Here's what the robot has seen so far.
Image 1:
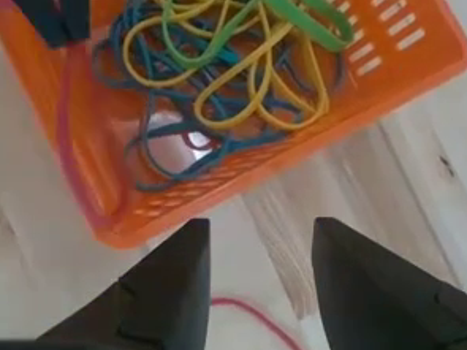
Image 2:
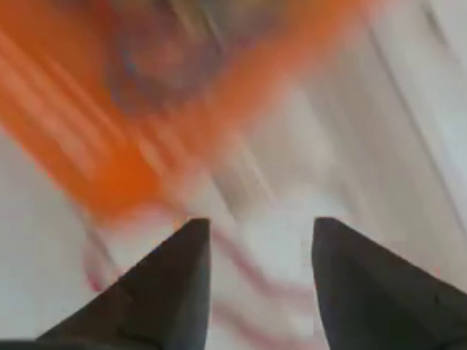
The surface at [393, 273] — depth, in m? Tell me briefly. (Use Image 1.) It's about 0.080 meters away.
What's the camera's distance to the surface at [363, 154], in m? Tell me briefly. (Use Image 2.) About 0.196 meters.
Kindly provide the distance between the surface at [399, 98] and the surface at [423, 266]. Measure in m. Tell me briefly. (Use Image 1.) 0.093 meters or so.
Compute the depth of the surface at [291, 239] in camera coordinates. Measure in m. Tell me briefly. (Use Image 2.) It's 0.194 meters away.
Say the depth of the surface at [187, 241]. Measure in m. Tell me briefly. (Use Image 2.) The surface at [187, 241] sits about 0.092 meters away.
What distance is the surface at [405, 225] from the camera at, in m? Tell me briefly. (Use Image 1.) Approximately 0.240 meters.
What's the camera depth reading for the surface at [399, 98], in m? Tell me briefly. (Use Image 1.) I'd say 0.183 meters.
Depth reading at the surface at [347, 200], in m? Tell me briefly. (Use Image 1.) It's about 0.233 meters away.
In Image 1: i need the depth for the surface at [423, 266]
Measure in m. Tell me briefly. Around 0.239 meters.
